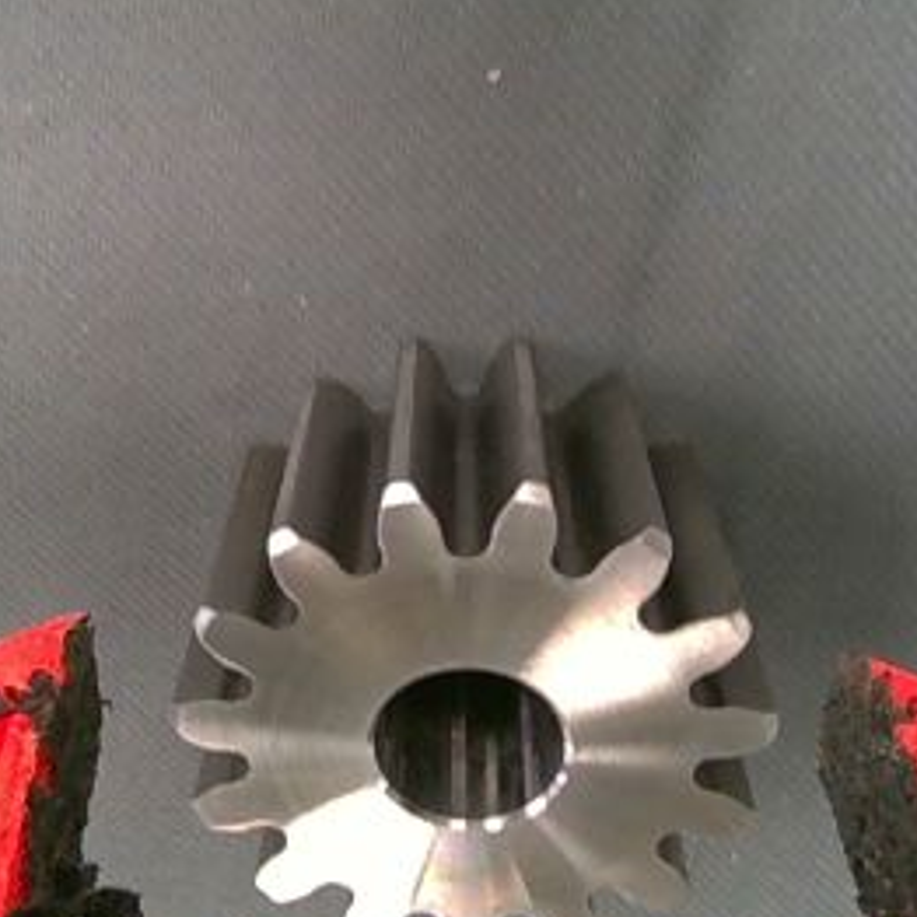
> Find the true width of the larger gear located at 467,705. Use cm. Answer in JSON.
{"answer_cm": 4.3}
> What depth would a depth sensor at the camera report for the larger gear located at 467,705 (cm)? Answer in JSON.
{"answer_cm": 11.1}
